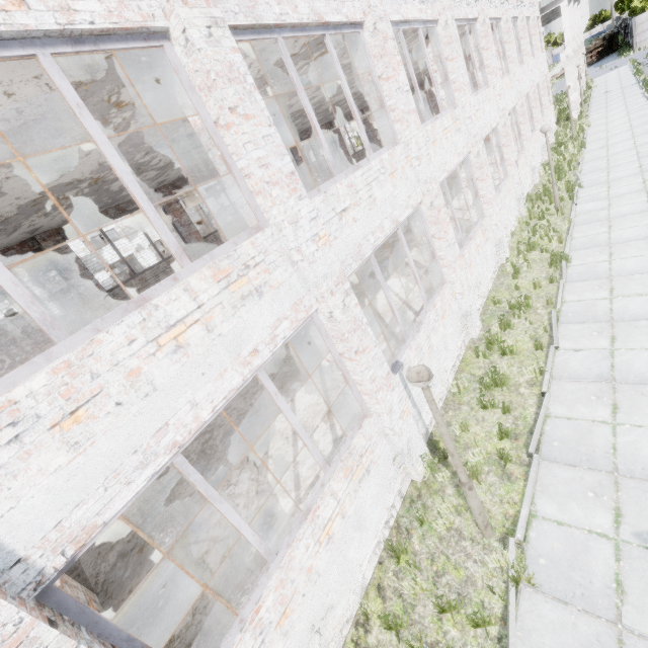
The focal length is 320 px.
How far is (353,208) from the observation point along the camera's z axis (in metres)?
5.51

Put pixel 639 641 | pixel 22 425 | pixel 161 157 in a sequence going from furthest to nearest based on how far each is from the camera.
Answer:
pixel 161 157 → pixel 639 641 → pixel 22 425

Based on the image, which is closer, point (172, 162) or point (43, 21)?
point (43, 21)

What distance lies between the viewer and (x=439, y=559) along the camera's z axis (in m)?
5.04

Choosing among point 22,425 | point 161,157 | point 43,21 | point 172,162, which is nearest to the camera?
point 22,425

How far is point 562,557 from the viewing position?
4418mm

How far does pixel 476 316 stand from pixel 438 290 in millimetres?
1797

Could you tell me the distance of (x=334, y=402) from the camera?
7492mm

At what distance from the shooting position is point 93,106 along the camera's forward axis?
4.76 metres

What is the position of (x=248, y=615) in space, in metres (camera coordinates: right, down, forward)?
(-0.87, 3.38, 3.76)

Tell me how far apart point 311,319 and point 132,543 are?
615cm

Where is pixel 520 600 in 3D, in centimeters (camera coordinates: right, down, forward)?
(258, 363, 424)

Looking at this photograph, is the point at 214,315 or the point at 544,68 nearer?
the point at 214,315

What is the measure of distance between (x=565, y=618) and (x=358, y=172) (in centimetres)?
688

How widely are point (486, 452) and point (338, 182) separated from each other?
548 centimetres

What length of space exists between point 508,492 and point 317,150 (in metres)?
51.3

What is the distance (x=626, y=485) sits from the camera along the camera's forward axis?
4758 mm

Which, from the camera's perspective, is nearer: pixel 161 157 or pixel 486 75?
pixel 161 157

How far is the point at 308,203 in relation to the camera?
14.5ft

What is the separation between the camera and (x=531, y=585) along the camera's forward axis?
431 centimetres

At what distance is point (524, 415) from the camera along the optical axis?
21.0 ft

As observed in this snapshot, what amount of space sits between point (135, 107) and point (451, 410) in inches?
333

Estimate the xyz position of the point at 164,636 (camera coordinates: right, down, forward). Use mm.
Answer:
(-2324, 4553, 4723)
